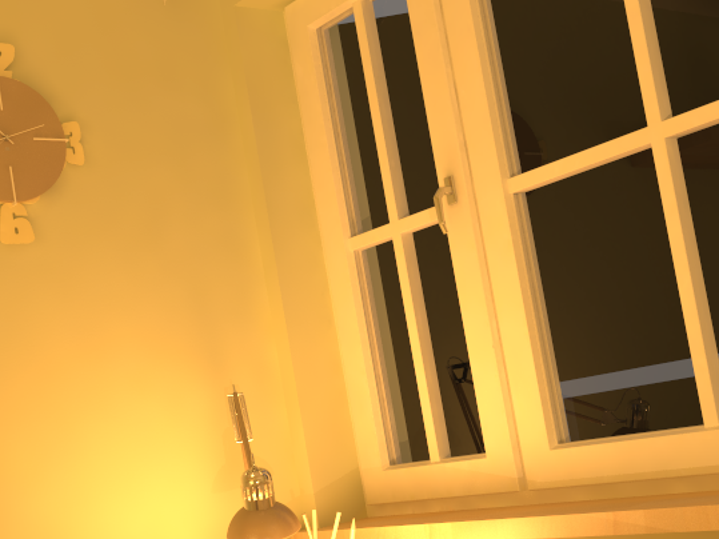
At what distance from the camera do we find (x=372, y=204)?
2.76 m

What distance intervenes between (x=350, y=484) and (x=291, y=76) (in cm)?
101

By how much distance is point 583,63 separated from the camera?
2.27 metres

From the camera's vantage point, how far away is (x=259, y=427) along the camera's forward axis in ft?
8.98

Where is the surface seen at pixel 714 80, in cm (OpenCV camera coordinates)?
(61, -32, 206)

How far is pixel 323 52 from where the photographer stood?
2874mm

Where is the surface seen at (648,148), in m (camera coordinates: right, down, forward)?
(0.52, -0.22, 2.16)

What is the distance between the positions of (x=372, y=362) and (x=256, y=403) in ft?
0.95

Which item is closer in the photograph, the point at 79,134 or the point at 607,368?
the point at 607,368

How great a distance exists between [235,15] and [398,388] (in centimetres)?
98

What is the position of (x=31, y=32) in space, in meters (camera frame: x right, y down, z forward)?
(-0.71, -0.51, 2.59)

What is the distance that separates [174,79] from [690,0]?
1231 mm

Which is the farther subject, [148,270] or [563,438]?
[148,270]

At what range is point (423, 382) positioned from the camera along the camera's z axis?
8.61ft

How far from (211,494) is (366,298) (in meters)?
0.58

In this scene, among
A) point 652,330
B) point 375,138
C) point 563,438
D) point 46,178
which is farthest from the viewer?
point 375,138

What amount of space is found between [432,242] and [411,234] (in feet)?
0.24

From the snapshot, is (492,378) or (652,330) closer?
(652,330)

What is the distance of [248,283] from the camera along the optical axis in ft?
9.20

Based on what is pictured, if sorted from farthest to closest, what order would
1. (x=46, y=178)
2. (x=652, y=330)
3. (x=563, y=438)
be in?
(x=46, y=178), (x=563, y=438), (x=652, y=330)

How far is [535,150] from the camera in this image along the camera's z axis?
2.37 m

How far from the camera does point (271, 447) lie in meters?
2.75

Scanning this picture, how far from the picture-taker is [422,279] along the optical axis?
8.66ft
